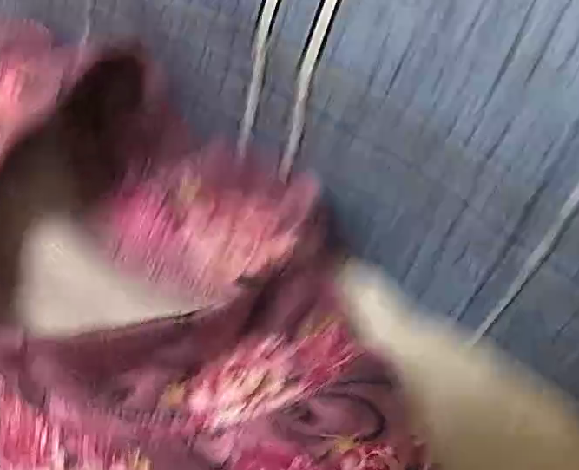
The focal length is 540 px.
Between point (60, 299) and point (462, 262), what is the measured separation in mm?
108

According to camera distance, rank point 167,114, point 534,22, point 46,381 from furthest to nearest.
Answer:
1. point 167,114
2. point 46,381
3. point 534,22

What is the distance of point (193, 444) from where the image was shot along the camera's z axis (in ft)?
0.38

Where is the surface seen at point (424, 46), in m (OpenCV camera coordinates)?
(0.027, -0.042, 0.109)

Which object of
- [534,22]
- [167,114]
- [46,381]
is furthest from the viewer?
[167,114]

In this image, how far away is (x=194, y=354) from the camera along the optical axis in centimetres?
12.5

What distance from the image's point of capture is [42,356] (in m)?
0.12

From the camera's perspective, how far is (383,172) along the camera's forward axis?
5.04 inches

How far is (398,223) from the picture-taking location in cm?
13.2

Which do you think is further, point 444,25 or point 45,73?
point 45,73

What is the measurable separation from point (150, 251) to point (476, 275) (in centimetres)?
8.5

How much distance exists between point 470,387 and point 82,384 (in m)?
0.10

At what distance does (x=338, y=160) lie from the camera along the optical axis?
0.13 m

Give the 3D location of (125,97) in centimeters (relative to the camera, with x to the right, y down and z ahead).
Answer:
(-4.9, -4.2, 15.0)

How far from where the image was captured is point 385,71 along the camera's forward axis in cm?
11.6

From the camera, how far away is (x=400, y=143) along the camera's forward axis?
12.2 cm

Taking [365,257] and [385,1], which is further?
[365,257]

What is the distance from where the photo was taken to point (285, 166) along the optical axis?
0.14m

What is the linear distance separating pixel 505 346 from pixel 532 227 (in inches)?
1.43

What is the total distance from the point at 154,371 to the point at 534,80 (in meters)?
0.11

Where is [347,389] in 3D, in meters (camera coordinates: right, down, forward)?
(0.013, 0.036, 0.119)

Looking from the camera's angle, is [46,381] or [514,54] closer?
[514,54]

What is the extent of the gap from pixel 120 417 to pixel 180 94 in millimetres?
89
